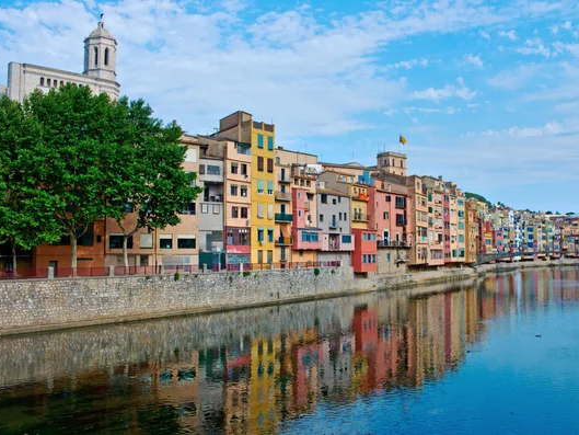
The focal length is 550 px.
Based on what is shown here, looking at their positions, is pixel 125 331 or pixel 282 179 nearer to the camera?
pixel 125 331

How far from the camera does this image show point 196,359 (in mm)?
29571

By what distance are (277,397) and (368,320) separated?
73.7ft

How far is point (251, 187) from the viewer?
56459 mm

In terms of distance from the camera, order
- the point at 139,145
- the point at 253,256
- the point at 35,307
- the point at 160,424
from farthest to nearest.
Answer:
the point at 253,256 > the point at 139,145 > the point at 35,307 > the point at 160,424

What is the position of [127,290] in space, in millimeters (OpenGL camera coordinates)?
(-11716, -5310, -40118)

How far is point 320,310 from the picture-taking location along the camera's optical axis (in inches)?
1936

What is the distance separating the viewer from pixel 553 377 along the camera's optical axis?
2605cm

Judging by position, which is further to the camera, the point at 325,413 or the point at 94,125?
the point at 94,125

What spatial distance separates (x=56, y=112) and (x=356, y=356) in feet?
84.6

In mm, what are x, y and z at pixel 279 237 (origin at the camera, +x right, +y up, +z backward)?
(-1061, -2140, -59733)

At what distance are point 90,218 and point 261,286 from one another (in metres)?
17.8

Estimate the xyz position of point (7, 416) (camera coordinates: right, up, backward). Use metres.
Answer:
(-10.22, -7.22, -20.18)

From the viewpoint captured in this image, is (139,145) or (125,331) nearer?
(125,331)

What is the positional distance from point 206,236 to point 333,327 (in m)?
17.5

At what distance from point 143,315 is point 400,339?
18.7 m

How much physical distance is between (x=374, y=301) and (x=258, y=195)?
16.4m

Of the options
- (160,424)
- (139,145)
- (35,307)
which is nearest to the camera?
(160,424)

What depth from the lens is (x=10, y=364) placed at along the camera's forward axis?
2745cm

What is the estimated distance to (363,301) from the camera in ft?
188

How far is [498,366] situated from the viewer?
2861cm

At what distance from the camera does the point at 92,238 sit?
45575 millimetres

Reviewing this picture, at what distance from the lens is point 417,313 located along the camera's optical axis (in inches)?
1898
